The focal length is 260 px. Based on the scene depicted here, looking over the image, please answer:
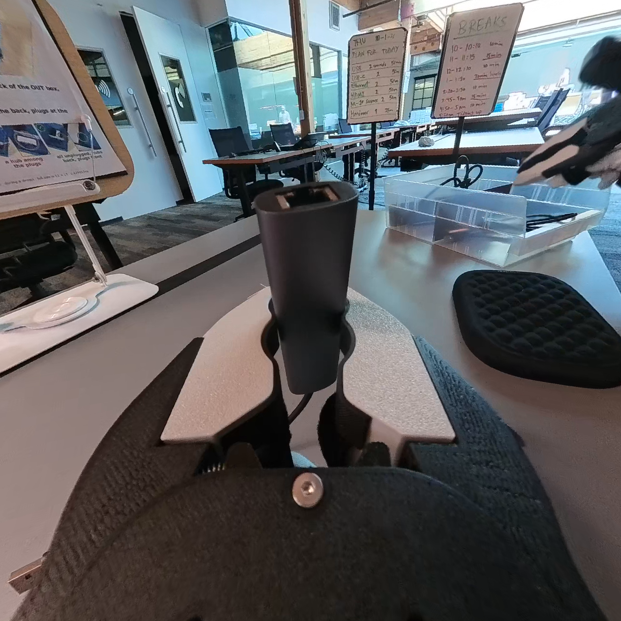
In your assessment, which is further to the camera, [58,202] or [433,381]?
[58,202]

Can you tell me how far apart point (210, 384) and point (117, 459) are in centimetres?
2.5

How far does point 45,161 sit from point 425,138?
6.178ft

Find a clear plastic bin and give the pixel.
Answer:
(470, 222)

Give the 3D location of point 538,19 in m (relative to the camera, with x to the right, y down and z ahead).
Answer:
(3.639, -4.651, 4.161)

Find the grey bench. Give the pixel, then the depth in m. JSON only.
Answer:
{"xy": [101, 386], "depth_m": 0.264}

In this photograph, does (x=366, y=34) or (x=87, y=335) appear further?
(x=366, y=34)

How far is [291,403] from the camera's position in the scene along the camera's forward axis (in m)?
0.228

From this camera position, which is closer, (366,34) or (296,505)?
(296,505)

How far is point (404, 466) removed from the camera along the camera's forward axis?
6.4 centimetres

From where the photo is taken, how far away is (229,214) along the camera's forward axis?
374.6cm

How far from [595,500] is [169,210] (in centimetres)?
511.8

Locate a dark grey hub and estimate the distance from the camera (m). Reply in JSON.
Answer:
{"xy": [304, 285], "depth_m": 0.089}

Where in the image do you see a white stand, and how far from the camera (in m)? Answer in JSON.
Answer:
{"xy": [84, 302], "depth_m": 0.393}

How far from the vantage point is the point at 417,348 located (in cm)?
8.8

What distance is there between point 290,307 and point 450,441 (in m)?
0.062

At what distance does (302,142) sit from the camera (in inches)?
100.08

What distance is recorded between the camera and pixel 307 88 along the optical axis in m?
3.919

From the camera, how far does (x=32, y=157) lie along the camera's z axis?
30.6 centimetres

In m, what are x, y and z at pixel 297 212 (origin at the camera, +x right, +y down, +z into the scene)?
(-0.004, -0.027, 0.071)

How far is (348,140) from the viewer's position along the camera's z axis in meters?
3.299
